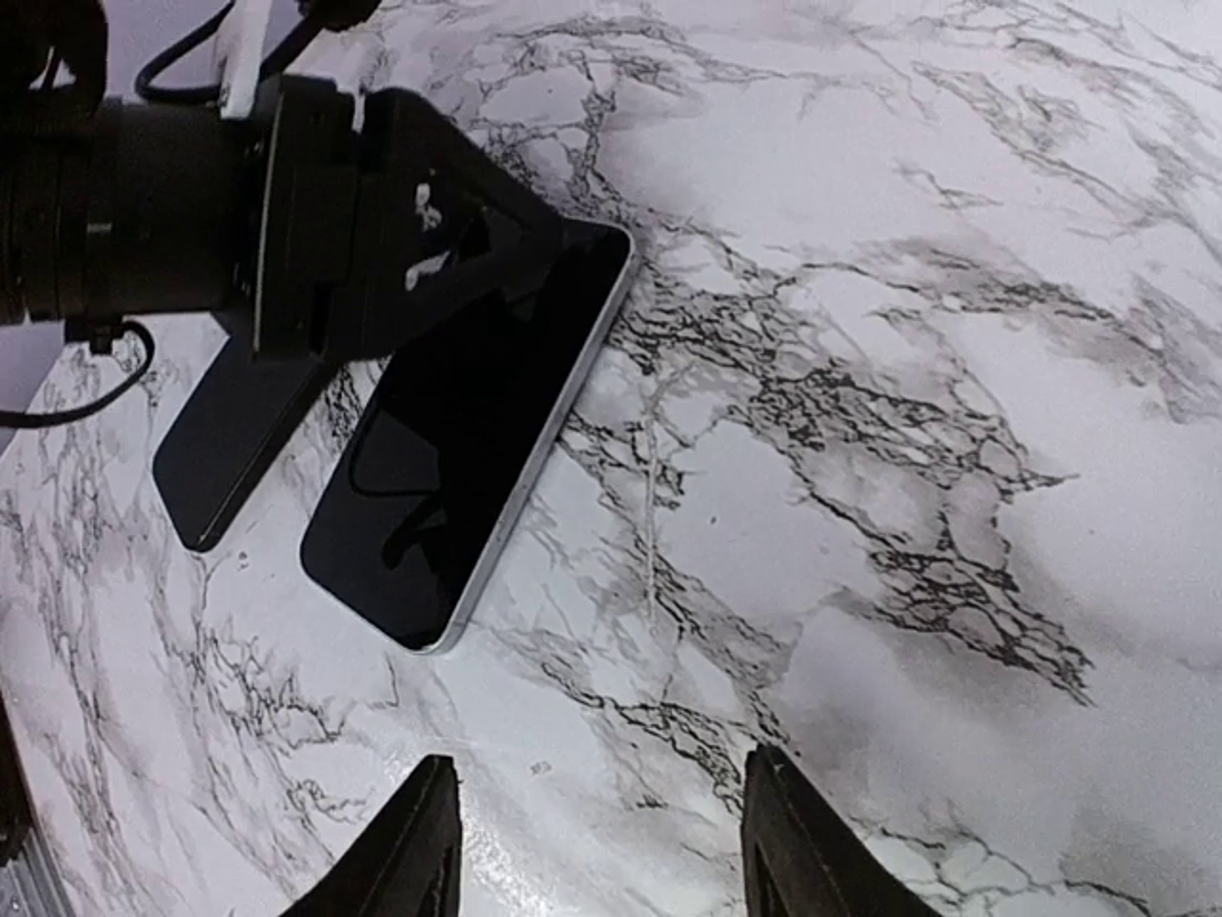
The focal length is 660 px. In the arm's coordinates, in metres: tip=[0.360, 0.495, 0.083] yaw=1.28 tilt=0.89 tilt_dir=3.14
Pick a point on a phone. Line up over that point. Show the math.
Phone: at (430, 486)
Going straight down, the gripper lands at: (691, 755)
Gap right in the image: about -0.076 m
Gap up in the image: about 0.081 m
Image right, in the arm's axes = (cos(yaw), sin(yaw)) = (cos(1.28), sin(1.28)) = (0.287, 0.958)
Image up, in the arm's axes = (-sin(yaw), cos(yaw)) = (-0.958, 0.287)
Move = gap right * image right + gap up * image up = -0.076 * (0.287, 0.958) + 0.081 * (-0.958, 0.287) = (-0.099, -0.050) m
Goal = tip + move = (0.360, 0.495) + (-0.099, -0.050) = (0.261, 0.445) m
Distance to move = sqrt((-0.099)^2 + (-0.050)^2) = 0.111 m
Lined up to begin with (within 0.02 m)? 0.111 >= 0.02, so no
